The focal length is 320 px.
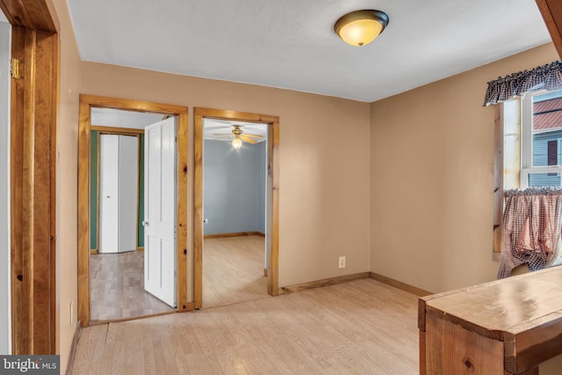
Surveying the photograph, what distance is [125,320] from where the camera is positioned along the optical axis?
3.02 m

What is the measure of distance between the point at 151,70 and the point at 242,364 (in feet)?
9.03

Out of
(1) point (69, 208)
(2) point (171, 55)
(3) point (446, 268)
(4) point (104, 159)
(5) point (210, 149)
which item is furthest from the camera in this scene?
(5) point (210, 149)

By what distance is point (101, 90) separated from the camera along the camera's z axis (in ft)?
9.67

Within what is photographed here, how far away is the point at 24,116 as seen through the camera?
1465 mm

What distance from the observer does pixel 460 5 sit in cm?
202

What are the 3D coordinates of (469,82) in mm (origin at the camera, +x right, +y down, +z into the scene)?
(1863, -1040, 3159)

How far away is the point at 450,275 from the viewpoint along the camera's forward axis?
3341 mm

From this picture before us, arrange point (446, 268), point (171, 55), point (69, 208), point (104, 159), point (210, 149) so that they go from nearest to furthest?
1. point (69, 208)
2. point (171, 55)
3. point (446, 268)
4. point (104, 159)
5. point (210, 149)

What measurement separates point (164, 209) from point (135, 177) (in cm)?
315

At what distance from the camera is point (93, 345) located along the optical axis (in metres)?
2.56

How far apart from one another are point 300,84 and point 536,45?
2133 millimetres

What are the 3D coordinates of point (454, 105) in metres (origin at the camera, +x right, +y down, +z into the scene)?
(1.80, -0.85, 3.31)

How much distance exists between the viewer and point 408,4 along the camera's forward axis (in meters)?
2.01

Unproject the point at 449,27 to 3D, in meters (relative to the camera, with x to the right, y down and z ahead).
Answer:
(1.22, -1.15, 2.30)

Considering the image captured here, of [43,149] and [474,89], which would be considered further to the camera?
[474,89]

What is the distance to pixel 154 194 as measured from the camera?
3645mm

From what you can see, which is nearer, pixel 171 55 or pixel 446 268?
pixel 171 55

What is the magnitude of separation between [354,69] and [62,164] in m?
2.61

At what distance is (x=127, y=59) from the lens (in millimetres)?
2895

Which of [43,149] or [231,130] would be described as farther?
[231,130]

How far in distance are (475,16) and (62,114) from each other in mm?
2700

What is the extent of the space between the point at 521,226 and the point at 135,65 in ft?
12.3
